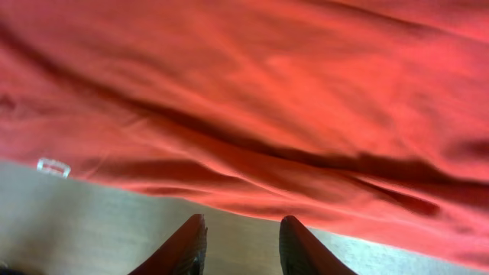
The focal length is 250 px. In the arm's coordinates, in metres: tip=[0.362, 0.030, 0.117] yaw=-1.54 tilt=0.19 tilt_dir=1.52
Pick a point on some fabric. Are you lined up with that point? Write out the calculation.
Fabric: at (270, 109)
Spot straight below the gripper: (271, 119)
Gap right in the image: about -0.001 m
Gap up in the image: about 0.009 m
Image right, in the arm's axes = (cos(yaw), sin(yaw)) = (cos(-1.54), sin(-1.54)) = (0.031, -1.000)
Image up, in the arm's axes = (-sin(yaw), cos(yaw)) = (1.000, 0.031)
Move = gap right * image right + gap up * image up = -0.001 * (0.031, -1.000) + 0.009 * (1.000, 0.031) = (0.009, 0.001) m
Goal = tip + move = (0.362, 0.030) + (0.009, 0.001) = (0.371, 0.031) m
Length of the move = sqrt(0.009^2 + 0.001^2) = 0.009 m
Lined up (within 0.02 m)? 0.009 < 0.02, so yes
